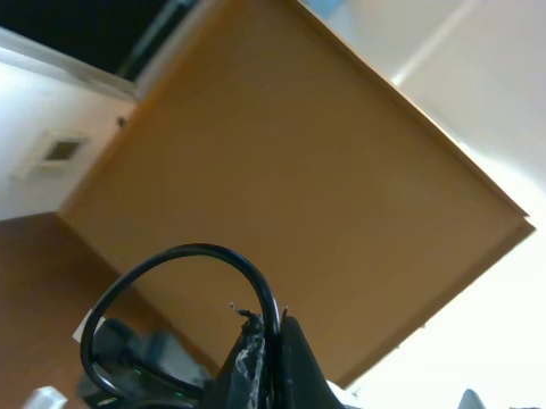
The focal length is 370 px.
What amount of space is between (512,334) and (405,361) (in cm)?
72.2

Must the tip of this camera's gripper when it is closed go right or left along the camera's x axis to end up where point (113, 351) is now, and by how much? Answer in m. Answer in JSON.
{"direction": "left", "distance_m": 0.117}

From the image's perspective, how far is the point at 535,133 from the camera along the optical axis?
224.6 centimetres

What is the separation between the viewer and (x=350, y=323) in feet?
2.899

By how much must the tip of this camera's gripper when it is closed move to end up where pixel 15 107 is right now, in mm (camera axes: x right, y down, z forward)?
(-422, -193, 511)

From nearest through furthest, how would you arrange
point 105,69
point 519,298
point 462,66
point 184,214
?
point 105,69
point 184,214
point 462,66
point 519,298

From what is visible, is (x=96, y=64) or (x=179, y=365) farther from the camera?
(x=96, y=64)

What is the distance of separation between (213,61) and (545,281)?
2553 millimetres

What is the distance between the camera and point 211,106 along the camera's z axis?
88.2 cm

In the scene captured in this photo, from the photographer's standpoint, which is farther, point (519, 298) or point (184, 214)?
point (519, 298)

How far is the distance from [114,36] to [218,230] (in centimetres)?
47.5

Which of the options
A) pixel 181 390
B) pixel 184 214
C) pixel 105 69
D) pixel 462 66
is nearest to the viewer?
pixel 181 390

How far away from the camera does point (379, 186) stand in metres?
0.824

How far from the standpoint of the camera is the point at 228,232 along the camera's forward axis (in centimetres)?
91.0

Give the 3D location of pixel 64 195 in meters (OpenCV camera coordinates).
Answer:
(-0.537, -0.022, 0.955)

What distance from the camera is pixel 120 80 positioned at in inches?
34.04

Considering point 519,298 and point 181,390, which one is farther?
point 519,298

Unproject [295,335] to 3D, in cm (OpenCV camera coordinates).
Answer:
(0.5, 2.9, 8.0)

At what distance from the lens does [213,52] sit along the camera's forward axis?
865mm

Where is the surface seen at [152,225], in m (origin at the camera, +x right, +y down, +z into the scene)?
(-0.306, 0.053, 0.948)

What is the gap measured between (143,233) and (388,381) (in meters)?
2.306

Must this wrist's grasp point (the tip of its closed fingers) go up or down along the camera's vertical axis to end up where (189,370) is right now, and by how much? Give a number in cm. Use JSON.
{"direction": "down", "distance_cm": 9.4}

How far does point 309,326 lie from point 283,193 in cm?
33.3

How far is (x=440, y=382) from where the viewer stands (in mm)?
2514

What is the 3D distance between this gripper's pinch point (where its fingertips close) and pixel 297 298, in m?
0.828

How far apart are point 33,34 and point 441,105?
2.244 m

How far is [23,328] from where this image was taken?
0.651 m
